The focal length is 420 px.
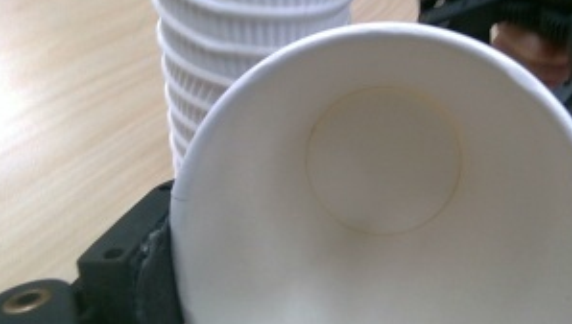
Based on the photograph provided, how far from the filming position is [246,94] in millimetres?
74

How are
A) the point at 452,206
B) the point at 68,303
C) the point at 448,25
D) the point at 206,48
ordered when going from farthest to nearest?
the point at 448,25 > the point at 206,48 > the point at 452,206 > the point at 68,303

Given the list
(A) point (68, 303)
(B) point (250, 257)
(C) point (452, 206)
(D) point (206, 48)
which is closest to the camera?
(A) point (68, 303)

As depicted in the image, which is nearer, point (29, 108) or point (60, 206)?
point (60, 206)

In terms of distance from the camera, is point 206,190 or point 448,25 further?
point 448,25

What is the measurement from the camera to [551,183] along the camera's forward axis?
0.237 feet

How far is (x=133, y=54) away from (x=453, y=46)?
1.086 ft

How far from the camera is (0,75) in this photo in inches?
12.25

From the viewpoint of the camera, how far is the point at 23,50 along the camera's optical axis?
1.102ft

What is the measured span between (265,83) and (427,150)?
6.1cm

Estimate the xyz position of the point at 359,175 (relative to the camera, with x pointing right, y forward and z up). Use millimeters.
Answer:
(23, 126, -4)

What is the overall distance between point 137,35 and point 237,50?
258mm

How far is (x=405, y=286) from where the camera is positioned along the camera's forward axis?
0.342ft

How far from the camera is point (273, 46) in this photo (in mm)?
150

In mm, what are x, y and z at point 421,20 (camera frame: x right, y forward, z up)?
(84, 252, 88)

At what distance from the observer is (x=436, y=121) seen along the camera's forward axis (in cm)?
11.0

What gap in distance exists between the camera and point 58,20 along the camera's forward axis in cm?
37.3

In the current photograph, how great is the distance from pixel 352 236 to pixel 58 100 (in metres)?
0.256

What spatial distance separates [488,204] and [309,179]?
0.171 feet

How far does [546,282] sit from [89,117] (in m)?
0.288

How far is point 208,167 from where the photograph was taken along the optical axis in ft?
0.264

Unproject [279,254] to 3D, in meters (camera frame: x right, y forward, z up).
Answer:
(-0.001, 0.101, -0.022)

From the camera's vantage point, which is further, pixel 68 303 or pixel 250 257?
pixel 250 257
